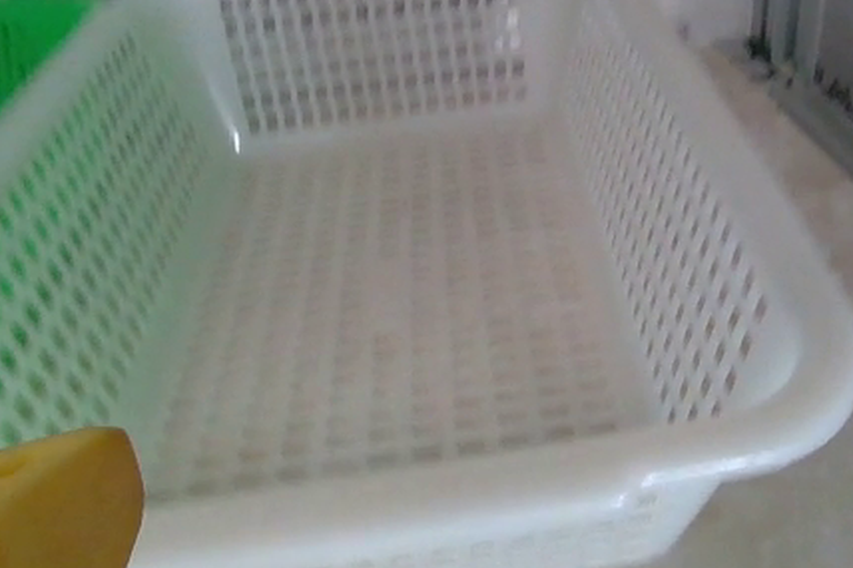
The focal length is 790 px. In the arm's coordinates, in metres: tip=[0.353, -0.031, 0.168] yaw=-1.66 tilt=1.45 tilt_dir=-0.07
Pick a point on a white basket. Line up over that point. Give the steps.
White basket: pixel (437, 287)
Going straight down, the gripper lands: below the picture
Error right in the picture ≈ -0.053 m
Error up in the picture ≈ 0.204 m
Picture right, in the arm's axes = (cos(yaw), sin(yaw)) = (cos(-1.66), sin(-1.66)) = (-0.089, -0.996)
Picture up, in the arm's axes = (-sin(yaw), cos(yaw)) = (0.996, -0.089)
Move = error right · picture right + error up · picture up = -0.053 · (-0.089, -0.996) + 0.204 · (0.996, -0.089) = (0.208, 0.035) m
New position = tip + move = (0.353, -0.031) + (0.208, 0.035) = (0.561, 0.004) m
Length of the move = √(0.208² + 0.035²) = 0.211 m
Lined up to begin with (within 0.02 m)? 0.211 ≥ 0.02, so no
